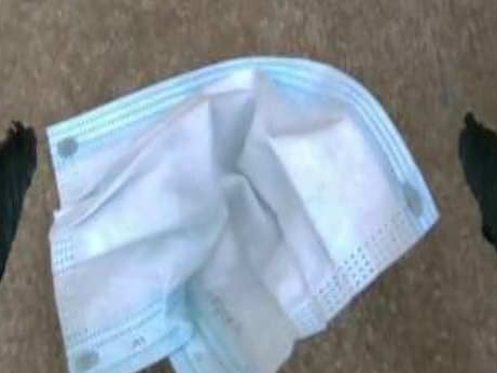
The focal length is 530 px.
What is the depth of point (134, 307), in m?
0.17
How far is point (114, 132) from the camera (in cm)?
20.2
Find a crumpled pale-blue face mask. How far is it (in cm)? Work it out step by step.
Location: (230, 223)
Endpoints: (57, 311), (419, 173)
Size in the image = √((419 - 57)² + (311 - 173)²) = 387 px
Real size ≈ 12.1 cm
Distance = focal length · real size / size in the image = 530 · 12.1 / 387 = 16.6 cm
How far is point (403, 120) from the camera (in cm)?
20.9
